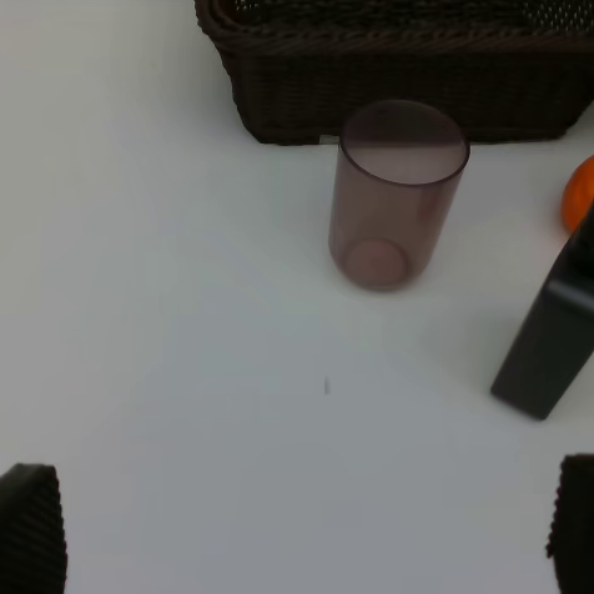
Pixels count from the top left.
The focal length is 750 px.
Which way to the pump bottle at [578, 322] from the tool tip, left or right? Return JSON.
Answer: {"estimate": "right"}
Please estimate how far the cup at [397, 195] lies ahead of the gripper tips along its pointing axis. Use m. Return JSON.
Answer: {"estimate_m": 0.272}
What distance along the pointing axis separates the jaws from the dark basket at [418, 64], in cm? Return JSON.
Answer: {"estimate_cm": 37.4}
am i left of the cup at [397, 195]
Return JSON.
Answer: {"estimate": true}
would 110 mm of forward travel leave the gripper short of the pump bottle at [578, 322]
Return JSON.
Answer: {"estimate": true}
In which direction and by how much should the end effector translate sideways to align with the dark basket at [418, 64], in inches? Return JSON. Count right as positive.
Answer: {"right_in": 3.1}
